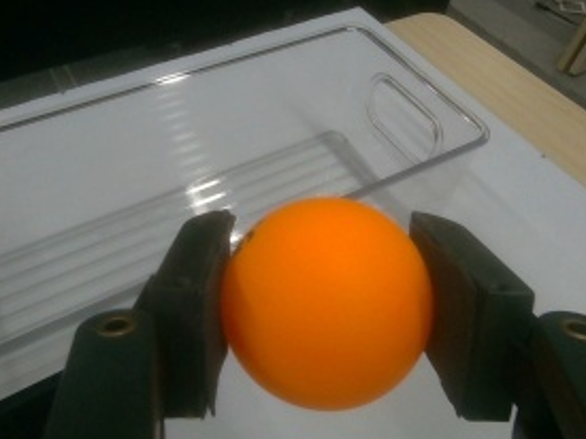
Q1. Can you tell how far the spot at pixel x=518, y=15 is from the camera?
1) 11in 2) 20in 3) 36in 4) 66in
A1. 4

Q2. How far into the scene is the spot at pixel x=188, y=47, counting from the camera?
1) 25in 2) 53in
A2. 2

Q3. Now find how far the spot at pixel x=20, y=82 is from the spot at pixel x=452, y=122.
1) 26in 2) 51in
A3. 2

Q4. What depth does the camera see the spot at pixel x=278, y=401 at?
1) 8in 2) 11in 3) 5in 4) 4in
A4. 1

